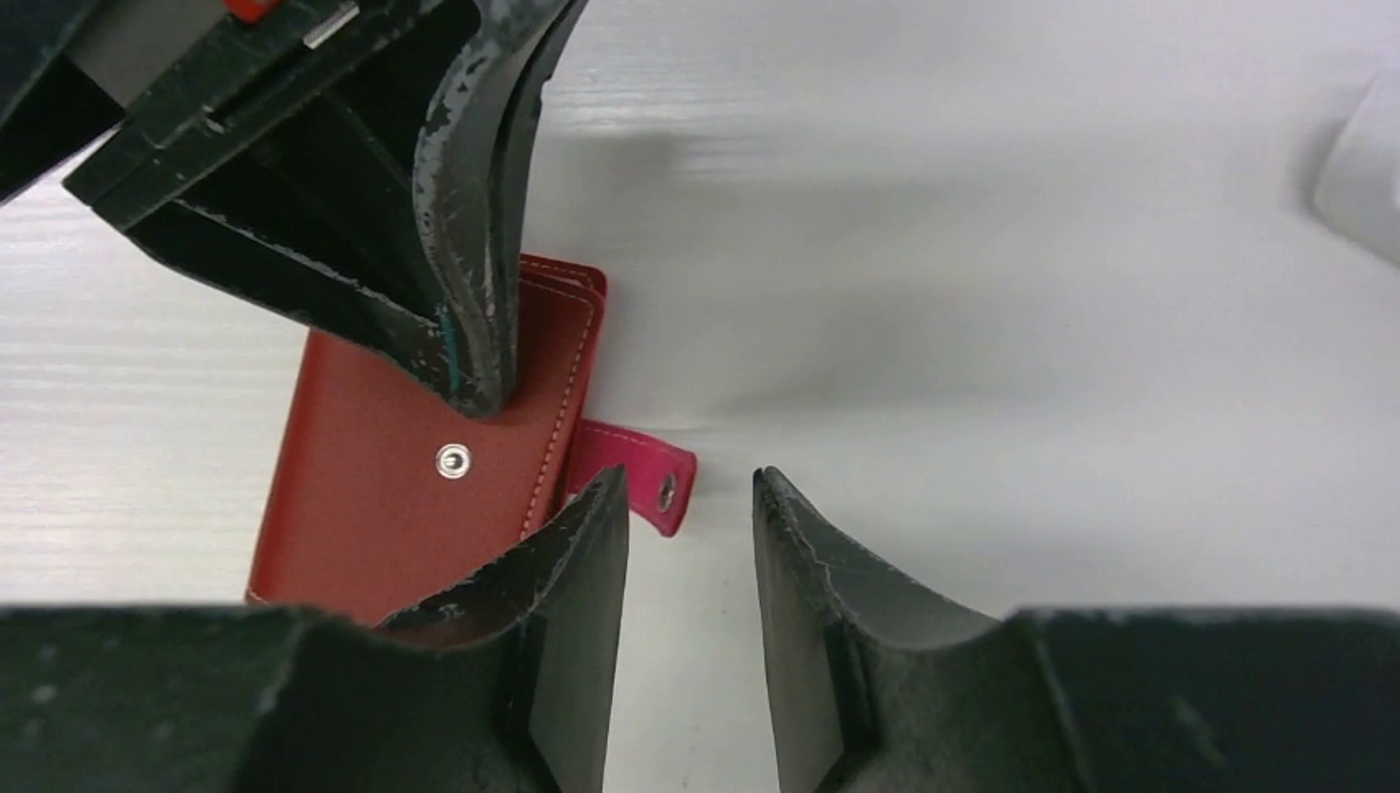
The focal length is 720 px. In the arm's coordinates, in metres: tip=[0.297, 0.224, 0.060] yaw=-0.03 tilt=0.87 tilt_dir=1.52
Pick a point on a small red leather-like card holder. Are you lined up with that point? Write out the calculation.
Small red leather-like card holder: at (415, 486)
Going straight down, the gripper lands at: (687, 464)
Error right in the image ≈ -0.069 m
Error up in the image ≈ -0.006 m
Image right, in the arm's axes = (cos(yaw), sin(yaw)) = (cos(-0.03), sin(-0.03)) = (1.000, -0.030)
Image up, in the arm's axes = (-sin(yaw), cos(yaw)) = (0.030, 1.000)
Move = error right × image right + error up × image up = -0.069 × (1.000, -0.030) + (-0.006) × (0.030, 1.000) = (-0.069, -0.004) m
New position = tip + move = (0.297, 0.224) + (-0.069, -0.004) = (0.228, 0.220) m
Distance to move = √((-0.069)² + (-0.004)²) = 0.069 m
Lined up (within 0.02 m)? 0.069 ≥ 0.02, so no
